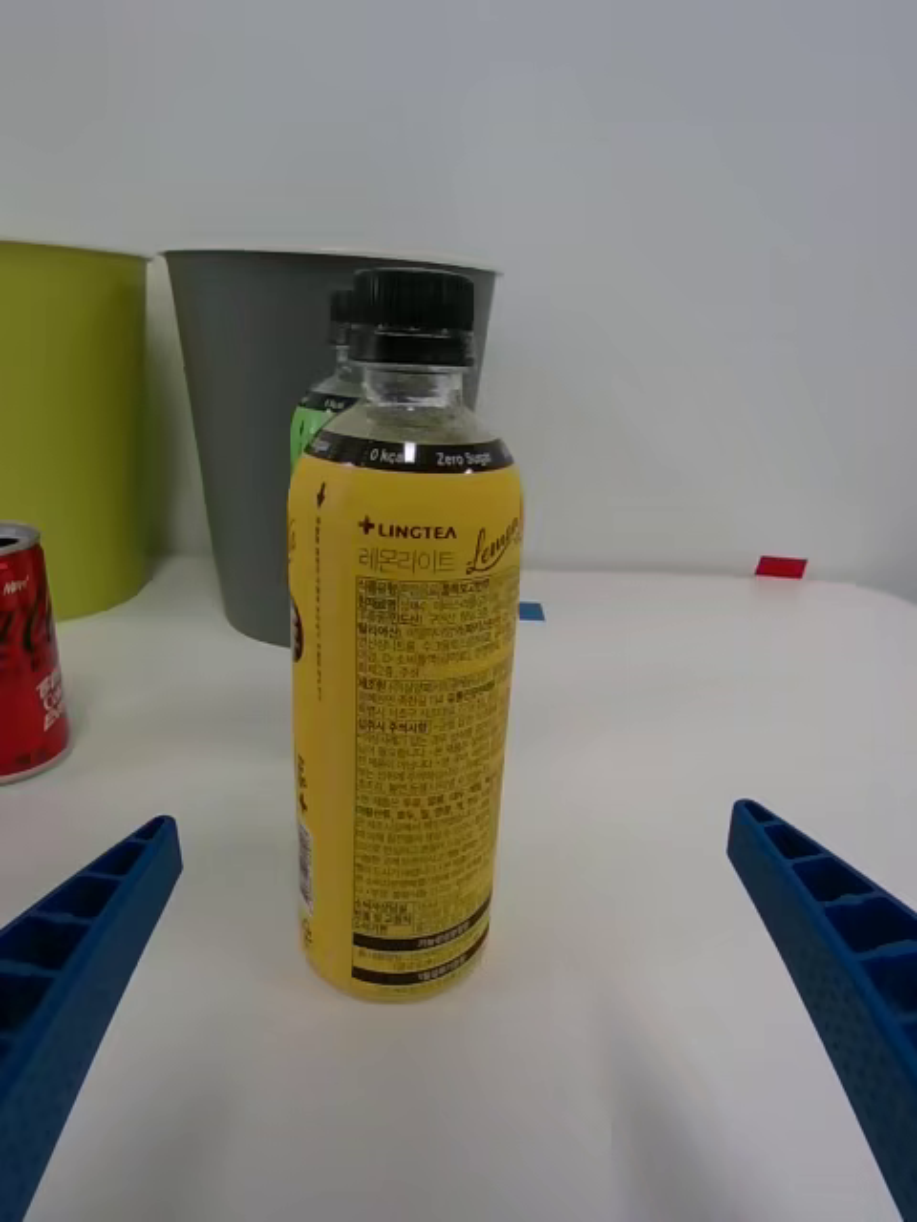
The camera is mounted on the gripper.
### Looking at the picture, what's the actual width of the upright yellow-label black-capped plastic bottle at (400, 650)?
I'd say 2.3 in.

### What's the yellow bottle at (404, 709)'s width?
It measures about 2.3 in.

### For this image, determine the depth of the yellow bottle at (404, 709).
It's about 7.5 in away.

### Find the distance between the upright yellow-label black-capped plastic bottle at (400, 650) and the camera.
Around 7.2 in.

